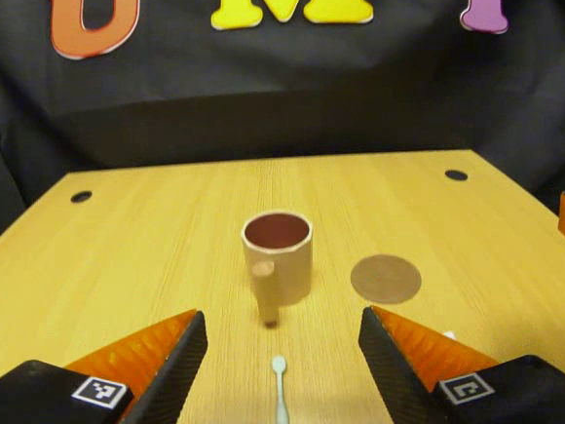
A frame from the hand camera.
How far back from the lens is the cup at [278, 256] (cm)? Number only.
26
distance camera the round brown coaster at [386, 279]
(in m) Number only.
0.33
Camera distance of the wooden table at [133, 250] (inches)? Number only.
15
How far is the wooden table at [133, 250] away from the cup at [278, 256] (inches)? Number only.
9
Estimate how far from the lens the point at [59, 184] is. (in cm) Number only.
58
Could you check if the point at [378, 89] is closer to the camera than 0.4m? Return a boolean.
false
